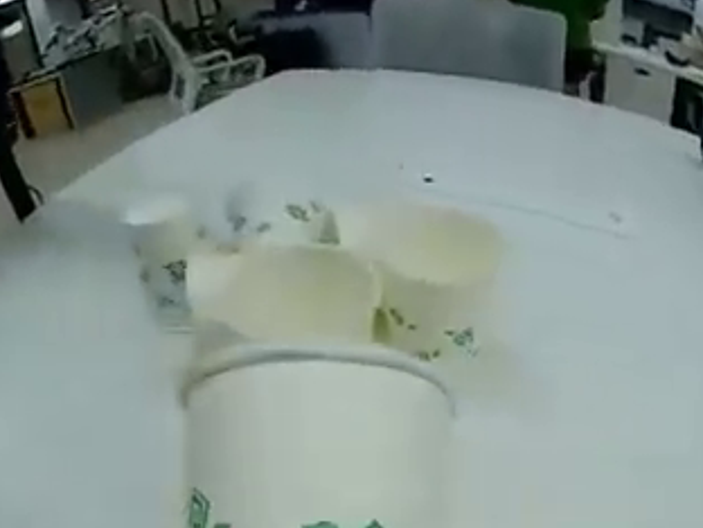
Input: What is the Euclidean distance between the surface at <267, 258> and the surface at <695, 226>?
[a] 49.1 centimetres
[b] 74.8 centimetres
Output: [a]
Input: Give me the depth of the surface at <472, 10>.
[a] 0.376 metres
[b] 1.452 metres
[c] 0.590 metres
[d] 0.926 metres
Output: [d]
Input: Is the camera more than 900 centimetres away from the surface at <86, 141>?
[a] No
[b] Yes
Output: [a]
